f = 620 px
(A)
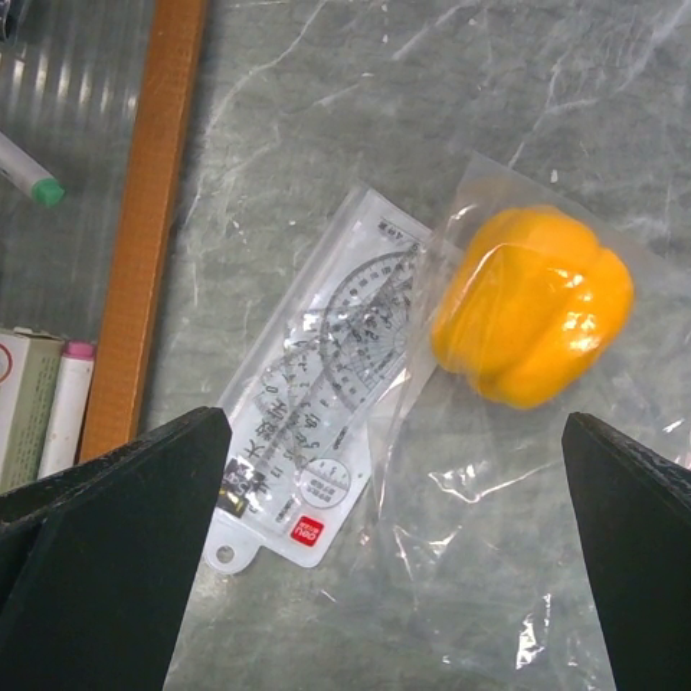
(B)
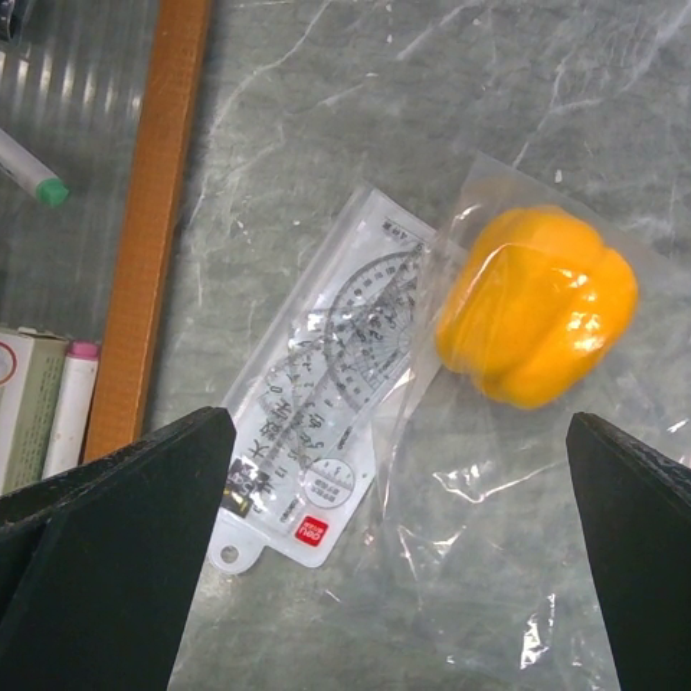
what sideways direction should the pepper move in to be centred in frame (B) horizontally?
left
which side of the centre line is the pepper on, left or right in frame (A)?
right
